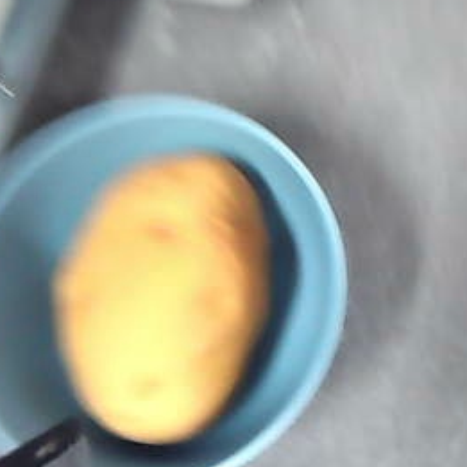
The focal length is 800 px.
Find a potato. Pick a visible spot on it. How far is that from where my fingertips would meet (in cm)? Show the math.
Where the fingertips would meet: at (305, 439), depth ≈ 13.4 cm
Potato: at (161, 276), depth ≈ 24.0 cm
Ahead = object depth − fingertip depth = 24.0 − 13.4 = 10.6 cm
Right of the fingertips ≈ -4.3 cm
Down from the fingertips ≈ -2.8 cm
Distance = √(ahead² + right² + down²) = √(10.6² + (-4.3)² + (-2.8)²) = 11.8 cm
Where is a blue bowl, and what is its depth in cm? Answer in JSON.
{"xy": [2, 362], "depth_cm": 25.9}
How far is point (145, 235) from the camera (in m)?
0.25
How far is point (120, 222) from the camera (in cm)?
25.1
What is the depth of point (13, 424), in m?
0.24
